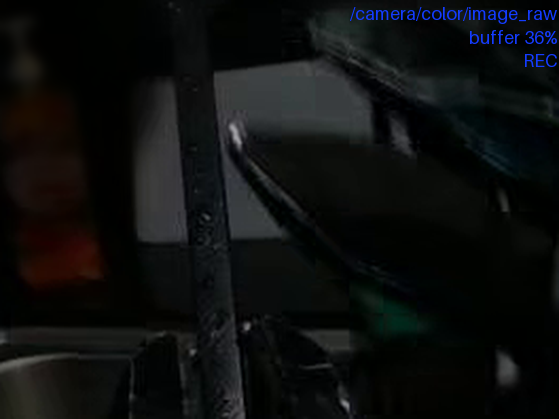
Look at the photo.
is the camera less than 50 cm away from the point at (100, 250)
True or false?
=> False.
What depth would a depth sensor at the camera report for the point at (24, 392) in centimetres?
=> 73.0 cm.
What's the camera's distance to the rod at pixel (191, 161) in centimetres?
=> 10.9 cm.
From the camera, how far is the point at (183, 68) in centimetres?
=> 11.4 cm.
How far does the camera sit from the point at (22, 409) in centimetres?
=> 72.7 cm.
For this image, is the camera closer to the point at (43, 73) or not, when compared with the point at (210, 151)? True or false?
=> False.
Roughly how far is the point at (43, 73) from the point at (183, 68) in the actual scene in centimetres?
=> 78.3 cm.
